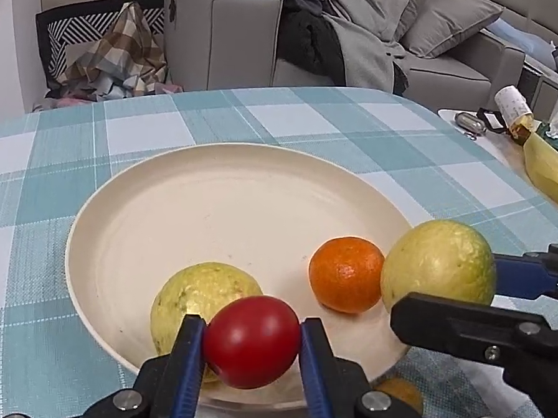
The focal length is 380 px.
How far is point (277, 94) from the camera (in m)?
0.443
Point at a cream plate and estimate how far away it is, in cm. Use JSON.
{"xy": [253, 207], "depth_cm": 25.5}
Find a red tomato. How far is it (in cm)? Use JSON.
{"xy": [253, 339], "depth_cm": 10.5}
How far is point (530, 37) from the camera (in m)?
1.461
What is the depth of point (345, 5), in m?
1.058
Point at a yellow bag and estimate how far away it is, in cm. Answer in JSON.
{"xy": [554, 176], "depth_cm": 48.4}
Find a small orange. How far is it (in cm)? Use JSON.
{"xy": [343, 272], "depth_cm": 17.8}
